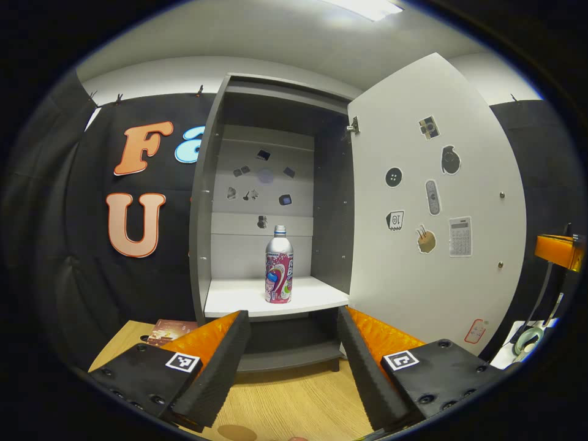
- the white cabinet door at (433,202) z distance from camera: 255 millimetres
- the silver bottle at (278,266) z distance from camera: 439 millimetres
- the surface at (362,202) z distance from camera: 442 millimetres
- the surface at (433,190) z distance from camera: 256 millimetres
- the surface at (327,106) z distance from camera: 480 millimetres
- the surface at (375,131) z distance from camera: 386 millimetres
